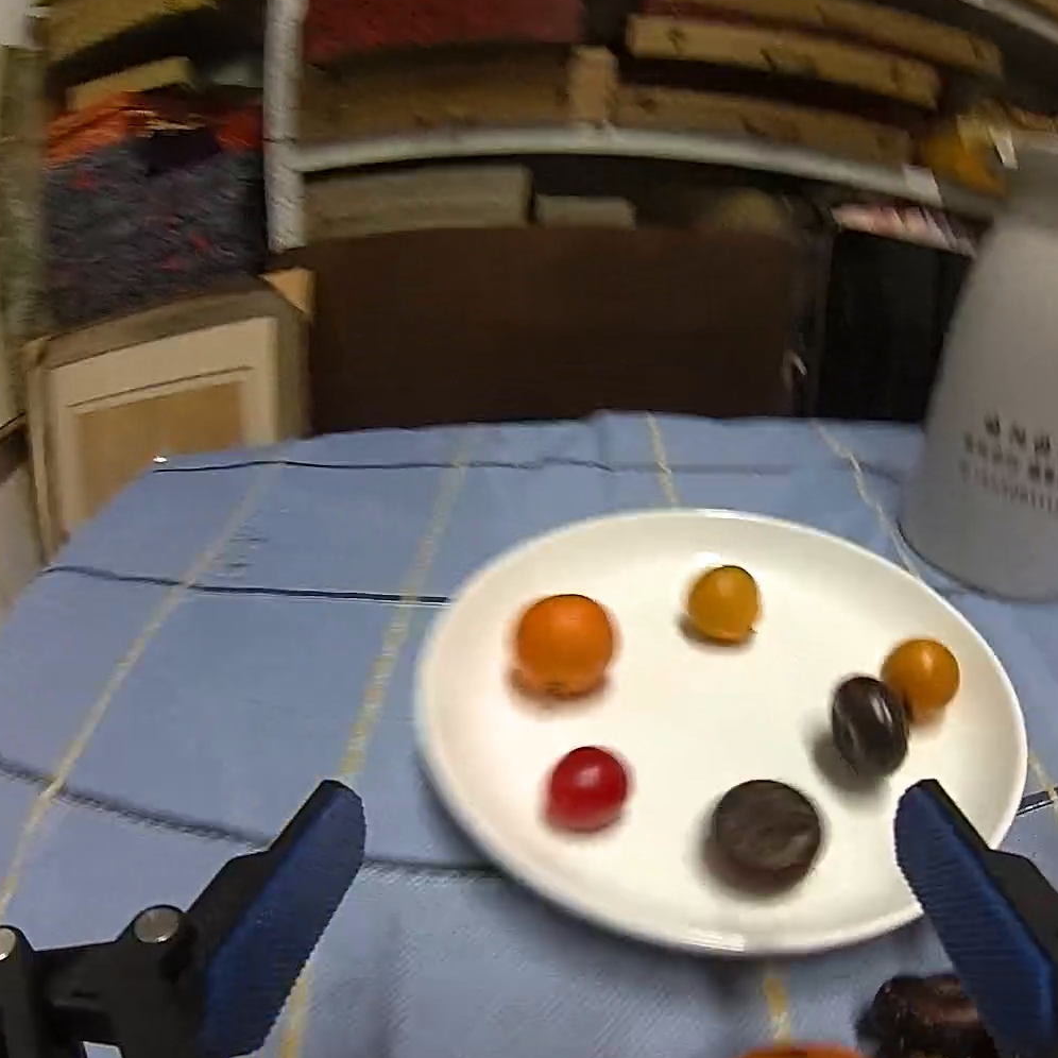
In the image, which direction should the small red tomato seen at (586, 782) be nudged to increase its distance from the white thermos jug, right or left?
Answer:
Left
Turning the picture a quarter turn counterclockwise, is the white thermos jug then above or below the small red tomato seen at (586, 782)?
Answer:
Above
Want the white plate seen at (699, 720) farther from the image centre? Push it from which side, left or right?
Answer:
Left
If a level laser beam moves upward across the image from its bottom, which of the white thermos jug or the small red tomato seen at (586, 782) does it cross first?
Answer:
The small red tomato
